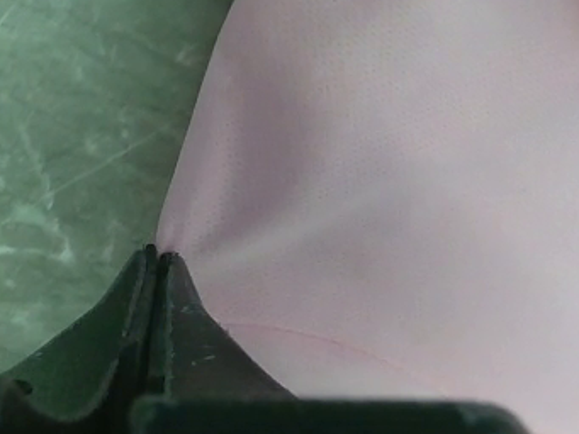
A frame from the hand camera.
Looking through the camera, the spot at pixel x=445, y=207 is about 19 centimeters away.
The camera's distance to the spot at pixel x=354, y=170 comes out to 18 centimeters.
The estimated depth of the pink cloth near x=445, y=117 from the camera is 17 centimeters.
